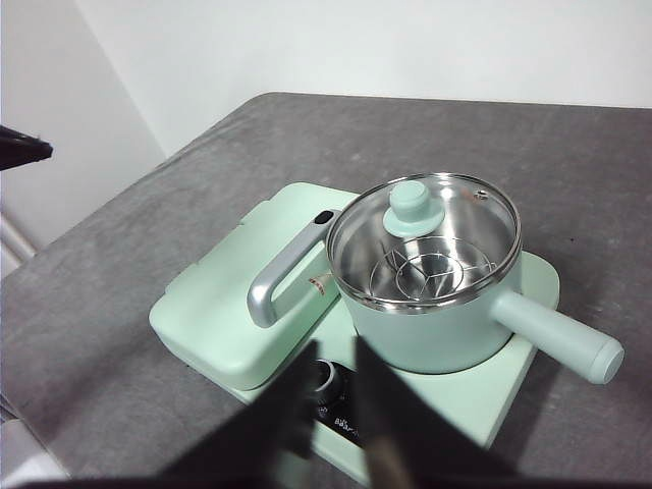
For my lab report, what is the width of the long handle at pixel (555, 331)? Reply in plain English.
I'd put it at 2.8 centimeters.
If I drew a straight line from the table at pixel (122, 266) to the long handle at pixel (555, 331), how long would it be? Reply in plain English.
Around 63.6 centimeters, point to point.
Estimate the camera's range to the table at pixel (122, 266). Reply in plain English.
That's 72.4 centimeters.
